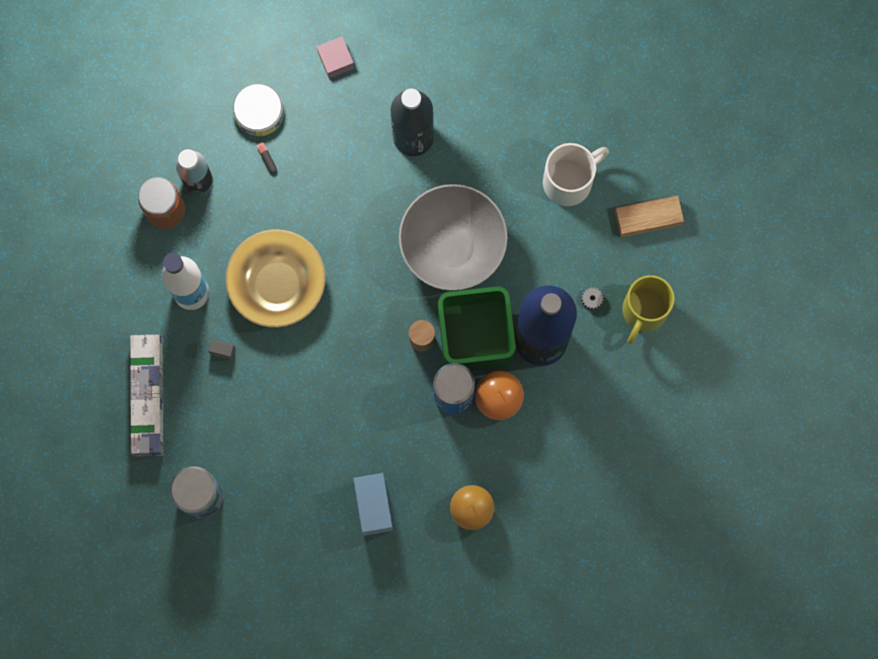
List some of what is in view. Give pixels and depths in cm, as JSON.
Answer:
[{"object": "gear", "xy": [590, 302], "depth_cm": 328.3}, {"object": "cylinder", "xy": [421, 335], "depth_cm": 322.9}]

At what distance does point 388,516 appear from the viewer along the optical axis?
124.89 inches

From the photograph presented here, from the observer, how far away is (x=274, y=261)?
330.9cm

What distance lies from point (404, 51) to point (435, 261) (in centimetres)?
37.5

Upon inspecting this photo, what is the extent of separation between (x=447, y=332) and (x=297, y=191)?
0.352m

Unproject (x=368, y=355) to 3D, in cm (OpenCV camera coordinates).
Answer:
(-11.8, 4.3, 328.3)

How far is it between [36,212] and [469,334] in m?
0.762

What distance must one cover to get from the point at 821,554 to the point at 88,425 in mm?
1225

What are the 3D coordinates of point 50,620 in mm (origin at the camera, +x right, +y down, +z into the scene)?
(-633, 473, 3203)

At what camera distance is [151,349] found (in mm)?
3247

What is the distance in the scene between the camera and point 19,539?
10.590ft

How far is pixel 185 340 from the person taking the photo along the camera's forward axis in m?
3.289

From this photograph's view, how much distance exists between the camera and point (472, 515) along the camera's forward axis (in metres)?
3.169

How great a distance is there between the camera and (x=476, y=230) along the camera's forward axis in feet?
10.875

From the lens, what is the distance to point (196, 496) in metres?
3.130
